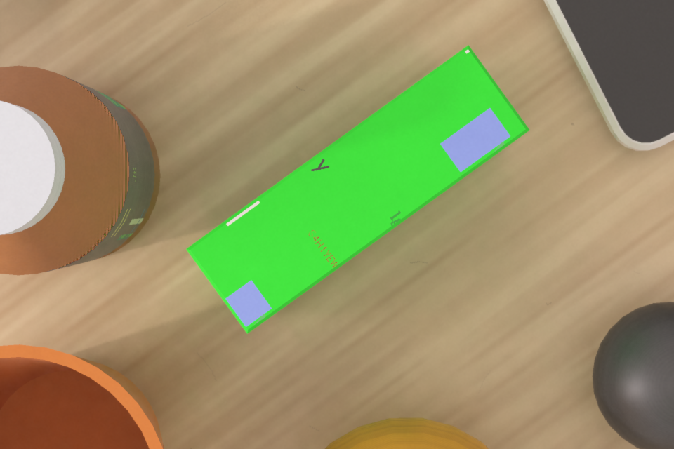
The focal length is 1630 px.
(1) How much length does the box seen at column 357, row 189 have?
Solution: roughly 3.4 inches
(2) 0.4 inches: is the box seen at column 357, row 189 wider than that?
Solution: yes
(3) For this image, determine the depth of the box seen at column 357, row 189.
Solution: roughly 15.8 inches
